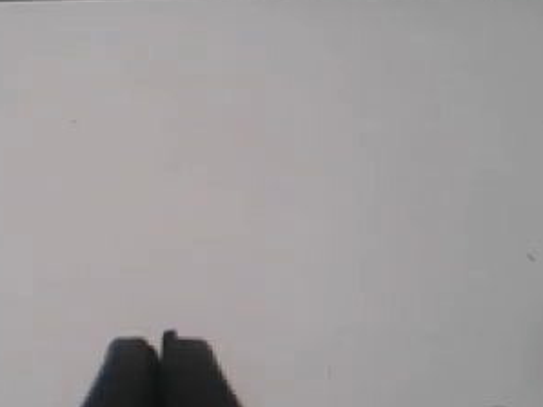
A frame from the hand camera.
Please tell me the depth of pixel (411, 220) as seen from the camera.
18.1 in

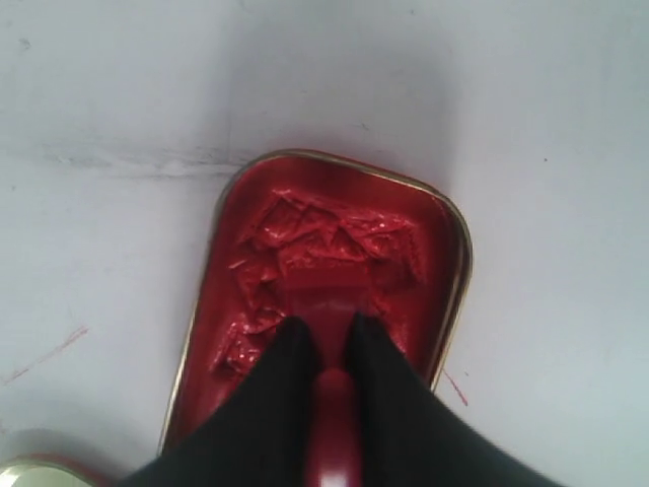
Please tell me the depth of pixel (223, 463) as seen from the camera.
2.5 in

